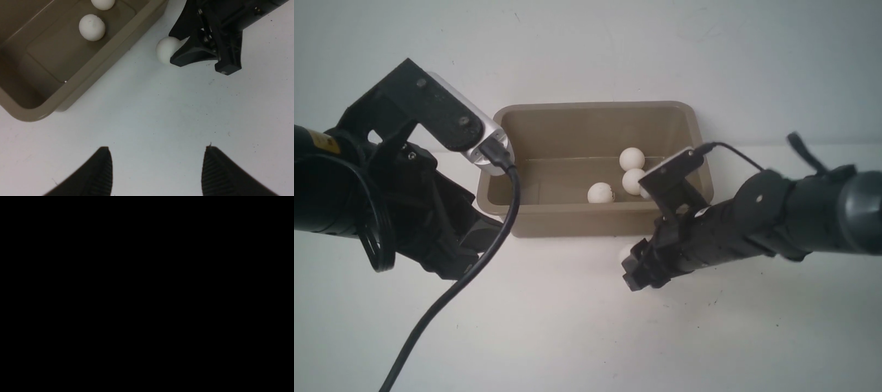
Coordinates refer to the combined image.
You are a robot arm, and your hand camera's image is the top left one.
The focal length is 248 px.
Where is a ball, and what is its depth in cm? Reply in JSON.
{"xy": [166, 49], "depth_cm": 35.6}
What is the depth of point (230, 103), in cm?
37.5
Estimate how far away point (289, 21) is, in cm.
42.0
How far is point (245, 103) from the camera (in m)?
0.374
